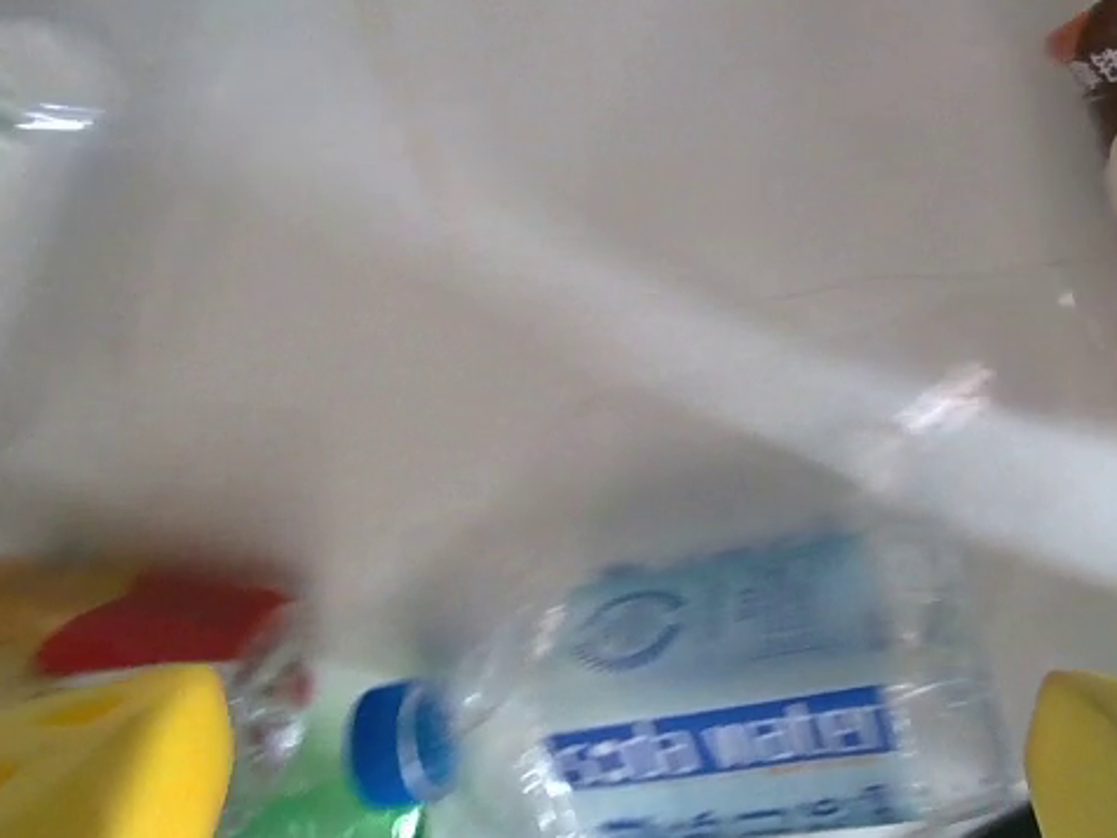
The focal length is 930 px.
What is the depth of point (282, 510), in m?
0.260
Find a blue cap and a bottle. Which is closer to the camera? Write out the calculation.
Blue cap: pixel (400, 740), depth ~ 23.3 cm
Bottle: pixel (787, 681), depth ~ 19.1 cm
Comparison: 19.1 < 23.3
Closer: bottle
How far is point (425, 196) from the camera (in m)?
0.220
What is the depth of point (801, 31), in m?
0.194
